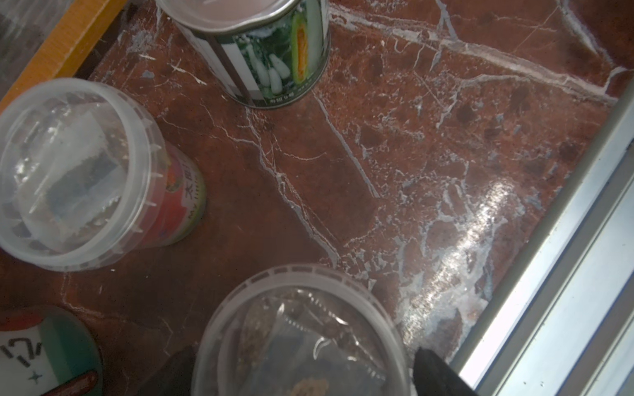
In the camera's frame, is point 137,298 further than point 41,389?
Yes

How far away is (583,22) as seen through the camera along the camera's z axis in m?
0.16

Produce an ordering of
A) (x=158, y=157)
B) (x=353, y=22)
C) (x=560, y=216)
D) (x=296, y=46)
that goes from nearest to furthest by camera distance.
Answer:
(x=158, y=157) < (x=296, y=46) < (x=560, y=216) < (x=353, y=22)

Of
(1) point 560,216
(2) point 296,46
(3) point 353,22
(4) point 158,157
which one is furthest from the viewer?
(3) point 353,22

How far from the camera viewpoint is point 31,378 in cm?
11.6

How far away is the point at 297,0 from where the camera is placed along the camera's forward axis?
0.11 metres

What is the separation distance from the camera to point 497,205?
5.87 inches

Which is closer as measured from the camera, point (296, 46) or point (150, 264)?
point (296, 46)

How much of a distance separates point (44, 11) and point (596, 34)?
338 mm

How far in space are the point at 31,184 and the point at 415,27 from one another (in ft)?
0.65

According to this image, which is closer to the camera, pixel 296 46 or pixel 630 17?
pixel 296 46

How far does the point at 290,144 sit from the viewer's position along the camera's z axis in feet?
0.53

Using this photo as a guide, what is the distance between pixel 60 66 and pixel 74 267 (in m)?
0.12

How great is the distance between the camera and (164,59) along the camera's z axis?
17.4 cm

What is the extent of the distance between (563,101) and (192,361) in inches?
8.15

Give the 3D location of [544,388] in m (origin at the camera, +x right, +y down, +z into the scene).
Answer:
(0.107, 0.085, 0.135)

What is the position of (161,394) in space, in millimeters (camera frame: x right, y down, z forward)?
(-42, 50, 71)

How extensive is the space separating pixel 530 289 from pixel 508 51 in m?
0.12

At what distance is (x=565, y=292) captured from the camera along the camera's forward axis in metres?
0.14

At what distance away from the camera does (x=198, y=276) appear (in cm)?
15.3

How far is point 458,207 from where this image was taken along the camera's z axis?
0.493 ft

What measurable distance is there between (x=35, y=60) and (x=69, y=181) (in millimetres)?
108

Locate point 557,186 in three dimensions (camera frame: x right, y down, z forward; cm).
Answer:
(12.1, -0.5, 14.9)
